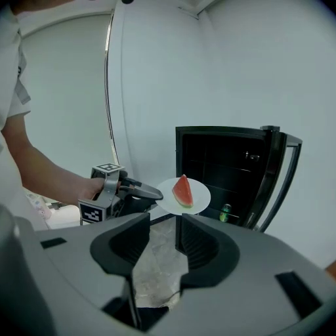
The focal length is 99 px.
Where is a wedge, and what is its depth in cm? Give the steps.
Position in the image: (183, 192)
Edges: (178, 179), (187, 207)
Size in pixels = √((187 − 178)² + (207 − 179)²) = 29 px
Real size ≈ 7.1 cm
Distance from the camera = focal length × real size ÷ size in pixels = 99 × 7.1 ÷ 29 = 24.2 cm
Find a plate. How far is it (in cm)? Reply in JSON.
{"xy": [198, 197], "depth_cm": 23.6}
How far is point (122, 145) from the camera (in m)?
0.712
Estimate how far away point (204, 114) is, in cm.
90.9
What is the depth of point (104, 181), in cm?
19.1
